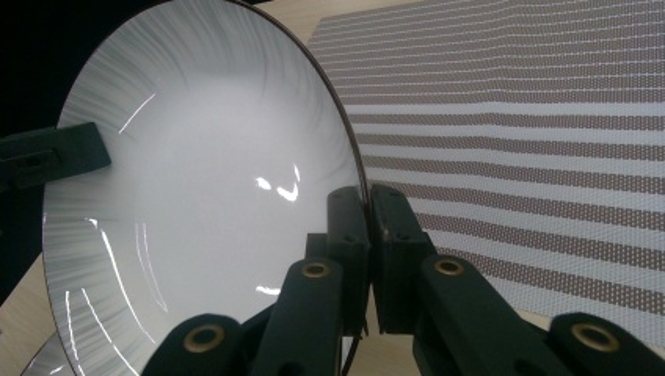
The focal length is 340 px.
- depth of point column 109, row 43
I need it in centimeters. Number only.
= 15.9
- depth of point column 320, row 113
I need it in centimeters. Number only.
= 13.6
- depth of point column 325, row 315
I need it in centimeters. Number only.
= 5.7
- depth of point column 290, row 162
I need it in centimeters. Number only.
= 15.6
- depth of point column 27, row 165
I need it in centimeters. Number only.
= 15.8
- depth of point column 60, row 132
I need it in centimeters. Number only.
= 16.4
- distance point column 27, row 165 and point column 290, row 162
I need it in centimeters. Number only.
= 12.3
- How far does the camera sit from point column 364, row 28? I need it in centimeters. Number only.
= 39.2
